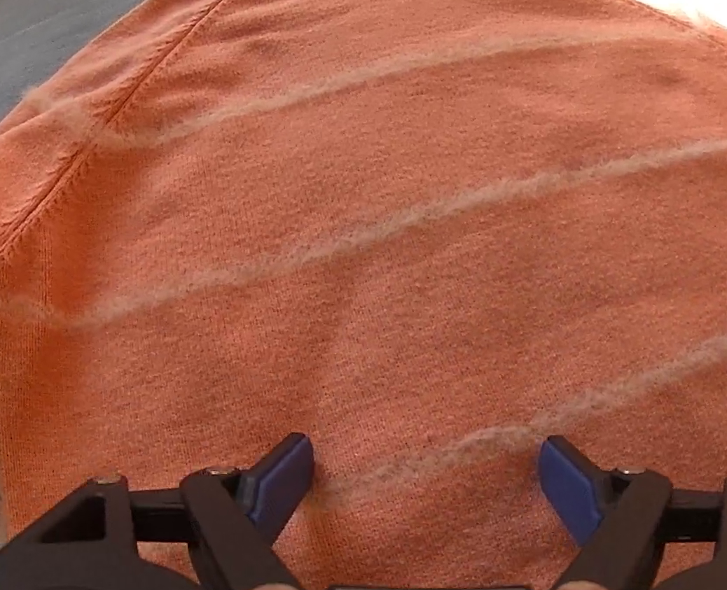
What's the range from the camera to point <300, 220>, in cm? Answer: 19.9 centimetres
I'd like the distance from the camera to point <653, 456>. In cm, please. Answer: 14.7 centimetres
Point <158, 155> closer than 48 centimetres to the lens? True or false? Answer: True
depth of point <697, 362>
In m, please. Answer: 0.159 metres
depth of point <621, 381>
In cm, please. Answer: 15.9 centimetres
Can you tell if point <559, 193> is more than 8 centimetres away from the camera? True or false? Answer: True
